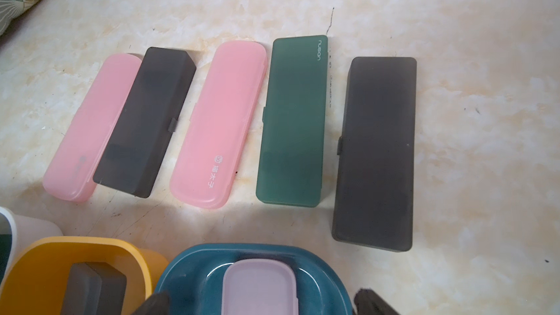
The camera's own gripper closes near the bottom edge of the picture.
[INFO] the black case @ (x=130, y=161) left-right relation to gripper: left
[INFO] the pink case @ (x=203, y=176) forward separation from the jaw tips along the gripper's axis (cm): 18.6
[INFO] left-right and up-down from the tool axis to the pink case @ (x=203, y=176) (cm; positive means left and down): +7.4, +2.5
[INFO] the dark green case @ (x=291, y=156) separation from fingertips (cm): 18.1
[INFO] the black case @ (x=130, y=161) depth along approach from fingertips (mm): 211
